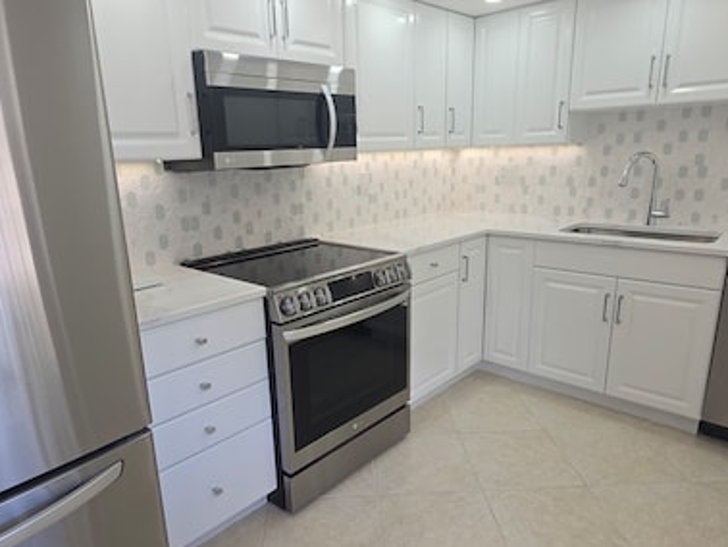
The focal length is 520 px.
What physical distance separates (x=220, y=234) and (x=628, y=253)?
6.70ft

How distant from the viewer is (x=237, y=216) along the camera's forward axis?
8.30 ft

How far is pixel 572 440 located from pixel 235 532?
1709 millimetres

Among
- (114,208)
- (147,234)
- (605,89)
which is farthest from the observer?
(605,89)

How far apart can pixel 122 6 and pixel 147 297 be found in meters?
0.99

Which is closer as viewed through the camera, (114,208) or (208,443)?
(114,208)

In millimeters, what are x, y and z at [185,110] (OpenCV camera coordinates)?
(-677, -610, 1965)

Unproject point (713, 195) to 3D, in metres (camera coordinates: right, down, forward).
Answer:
(1.91, -0.42, 2.99)

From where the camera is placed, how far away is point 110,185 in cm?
120

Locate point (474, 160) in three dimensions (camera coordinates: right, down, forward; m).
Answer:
(0.79, -0.81, 3.86)

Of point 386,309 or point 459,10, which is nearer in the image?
point 386,309

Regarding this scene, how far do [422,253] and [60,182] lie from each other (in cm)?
187

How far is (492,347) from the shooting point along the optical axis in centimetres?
335

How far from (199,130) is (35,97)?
0.97 meters

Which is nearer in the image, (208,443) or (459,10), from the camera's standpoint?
(208,443)

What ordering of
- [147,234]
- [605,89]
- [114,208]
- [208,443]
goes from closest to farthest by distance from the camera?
1. [114,208]
2. [208,443]
3. [147,234]
4. [605,89]

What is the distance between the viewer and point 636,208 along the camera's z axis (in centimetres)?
325

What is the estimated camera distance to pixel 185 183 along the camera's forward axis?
2.33 metres

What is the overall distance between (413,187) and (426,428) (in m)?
1.60

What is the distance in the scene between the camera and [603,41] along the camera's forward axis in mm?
2984

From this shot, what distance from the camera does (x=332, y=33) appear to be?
2515 millimetres

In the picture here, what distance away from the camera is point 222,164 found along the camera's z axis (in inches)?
79.1

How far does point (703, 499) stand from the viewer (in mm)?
2233
